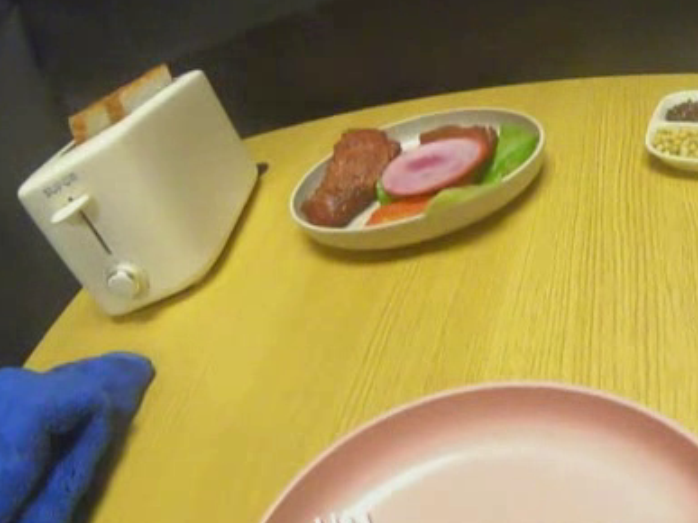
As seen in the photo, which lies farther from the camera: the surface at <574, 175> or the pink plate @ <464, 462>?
the surface at <574, 175>
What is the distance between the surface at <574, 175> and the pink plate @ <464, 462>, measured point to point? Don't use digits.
two hundred eighty-one millimetres
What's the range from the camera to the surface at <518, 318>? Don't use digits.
two hundred ninety-six millimetres
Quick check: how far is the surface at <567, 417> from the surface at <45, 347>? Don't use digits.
five hundred four millimetres
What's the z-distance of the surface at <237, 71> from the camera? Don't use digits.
seven hundred seventy-nine millimetres
